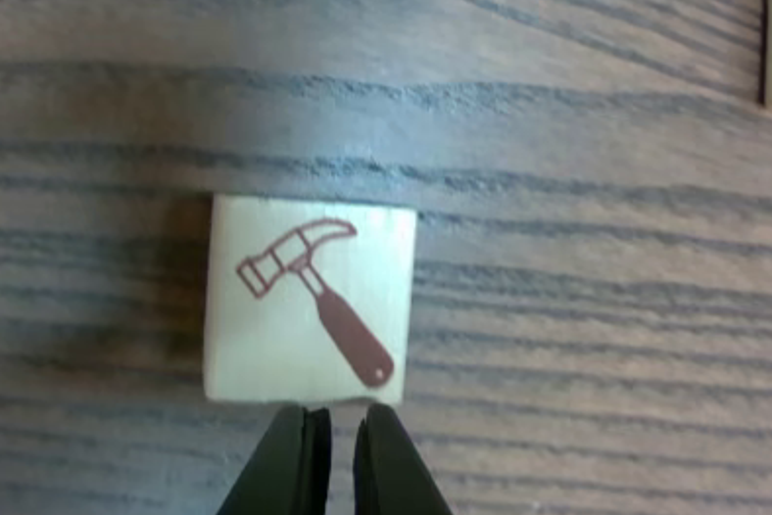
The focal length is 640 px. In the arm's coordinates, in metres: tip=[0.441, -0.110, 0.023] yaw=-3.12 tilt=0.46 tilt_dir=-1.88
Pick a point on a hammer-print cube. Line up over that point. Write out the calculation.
Hammer-print cube: pixel (308, 298)
Where the gripper would land: (291, 384)
Offset right in the image: about -0.001 m
Offset up in the image: about 0.022 m
Image right, in the arm's axes = (cos(yaw), sin(yaw)) = (cos(-3.12), sin(-3.12)) = (-1.000, -0.022)
Image up, in the arm's axes = (-sin(yaw), cos(yaw)) = (0.022, -1.000)
Move = offset right * image right + offset up * image up = -0.001 * (-1.000, -0.022) + 0.022 * (0.022, -1.000) = (0.001, -0.022) m
Target = tip + move = (0.441, -0.110) + (0.001, -0.022) = (0.442, -0.132) m
Length of the move = sqrt(0.001^2 + (-0.022)^2) = 0.022 m
Already lined up (within 0.02 m)? 0.022 >= 0.02, so no
